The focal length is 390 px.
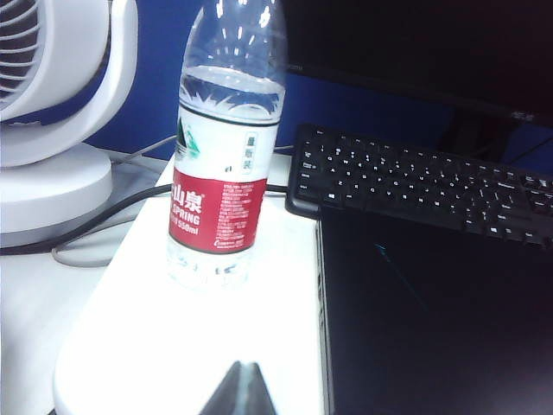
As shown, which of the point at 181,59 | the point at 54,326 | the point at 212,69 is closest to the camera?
the point at 212,69

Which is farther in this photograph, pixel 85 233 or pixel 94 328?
pixel 85 233

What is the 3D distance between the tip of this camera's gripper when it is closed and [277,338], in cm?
17.2

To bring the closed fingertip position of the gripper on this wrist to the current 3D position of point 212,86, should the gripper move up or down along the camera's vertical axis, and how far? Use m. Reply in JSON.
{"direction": "up", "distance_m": 0.107}

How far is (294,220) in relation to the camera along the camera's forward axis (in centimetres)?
41.8

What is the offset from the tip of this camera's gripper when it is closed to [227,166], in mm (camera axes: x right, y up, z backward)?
(-25, 64, -146)

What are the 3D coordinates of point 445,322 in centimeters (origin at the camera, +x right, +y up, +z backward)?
(10.9, -7.7, -26.6)

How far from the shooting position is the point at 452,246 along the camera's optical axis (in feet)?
1.212

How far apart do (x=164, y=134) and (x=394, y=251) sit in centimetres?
40.4

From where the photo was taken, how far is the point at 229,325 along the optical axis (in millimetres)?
259

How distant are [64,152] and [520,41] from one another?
0.507 metres

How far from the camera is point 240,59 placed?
22.2 centimetres

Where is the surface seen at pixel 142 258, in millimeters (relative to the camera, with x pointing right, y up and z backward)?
(-108, -38, -299)

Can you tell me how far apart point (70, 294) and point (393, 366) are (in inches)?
9.97

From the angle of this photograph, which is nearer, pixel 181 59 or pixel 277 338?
pixel 277 338

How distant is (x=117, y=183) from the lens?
0.485 metres

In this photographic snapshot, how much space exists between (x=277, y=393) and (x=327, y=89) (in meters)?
0.451

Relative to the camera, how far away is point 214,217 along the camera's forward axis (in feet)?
0.832

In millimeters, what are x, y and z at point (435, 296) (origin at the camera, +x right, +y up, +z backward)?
(111, -65, -290)

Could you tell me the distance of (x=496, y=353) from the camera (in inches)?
9.85

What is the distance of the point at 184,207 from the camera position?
0.254 m

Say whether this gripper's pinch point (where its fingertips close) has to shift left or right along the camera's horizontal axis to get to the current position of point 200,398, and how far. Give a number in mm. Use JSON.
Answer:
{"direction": "left", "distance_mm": 35}

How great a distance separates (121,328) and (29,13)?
224 mm

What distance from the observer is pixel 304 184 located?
0.440 meters

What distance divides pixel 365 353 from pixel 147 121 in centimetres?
48.5

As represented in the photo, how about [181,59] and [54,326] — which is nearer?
[54,326]

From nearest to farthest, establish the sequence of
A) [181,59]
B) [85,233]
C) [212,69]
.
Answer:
[212,69], [85,233], [181,59]
